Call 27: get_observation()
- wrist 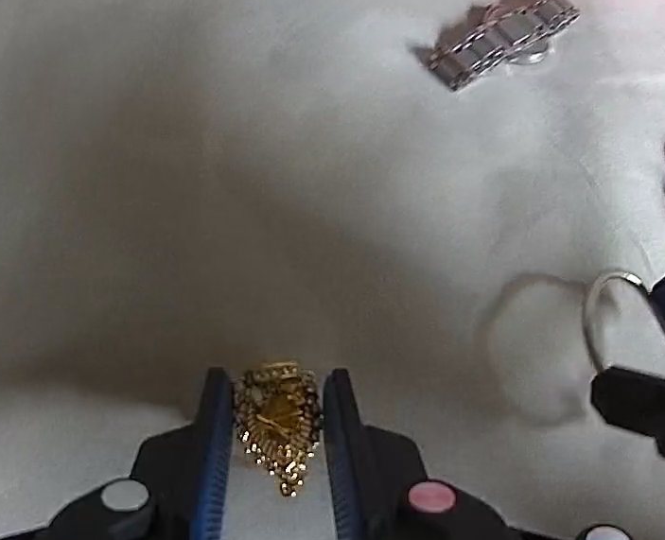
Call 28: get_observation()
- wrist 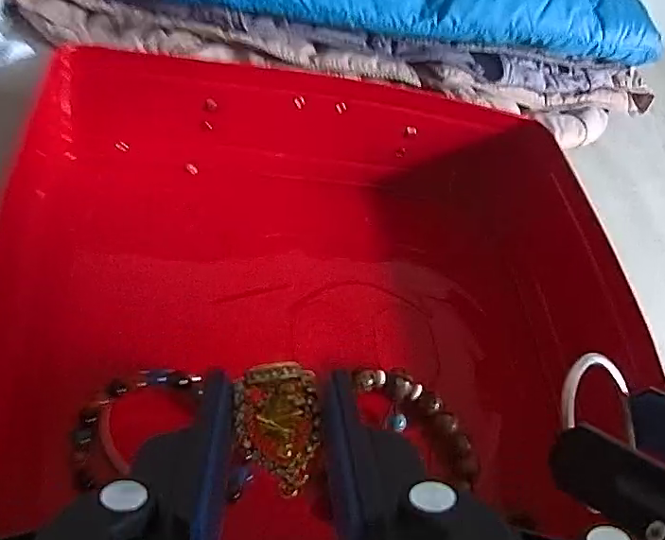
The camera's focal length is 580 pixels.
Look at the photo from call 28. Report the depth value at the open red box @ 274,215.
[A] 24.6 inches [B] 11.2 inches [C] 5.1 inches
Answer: B
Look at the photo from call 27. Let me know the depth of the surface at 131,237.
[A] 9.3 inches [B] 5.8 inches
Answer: B
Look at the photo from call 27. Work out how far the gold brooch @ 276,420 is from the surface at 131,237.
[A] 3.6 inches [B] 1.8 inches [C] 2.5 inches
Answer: C
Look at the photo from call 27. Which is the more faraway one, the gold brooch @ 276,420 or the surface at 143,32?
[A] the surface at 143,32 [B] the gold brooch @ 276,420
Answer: A
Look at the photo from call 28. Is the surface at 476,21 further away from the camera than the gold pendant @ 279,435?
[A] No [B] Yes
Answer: B
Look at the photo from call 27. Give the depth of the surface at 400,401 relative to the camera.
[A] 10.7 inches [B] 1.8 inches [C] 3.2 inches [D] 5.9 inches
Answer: D
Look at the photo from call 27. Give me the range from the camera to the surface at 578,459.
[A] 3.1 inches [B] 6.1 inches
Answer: B
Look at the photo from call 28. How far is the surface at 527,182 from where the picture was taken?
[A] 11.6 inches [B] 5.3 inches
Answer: A
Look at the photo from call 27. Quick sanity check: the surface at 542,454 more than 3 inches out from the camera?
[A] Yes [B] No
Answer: A
